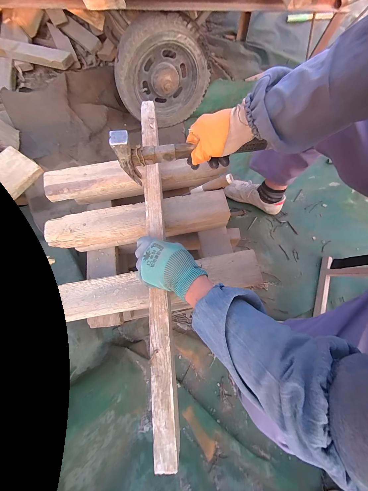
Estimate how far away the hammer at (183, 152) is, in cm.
39.9
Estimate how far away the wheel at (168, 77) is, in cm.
81.7
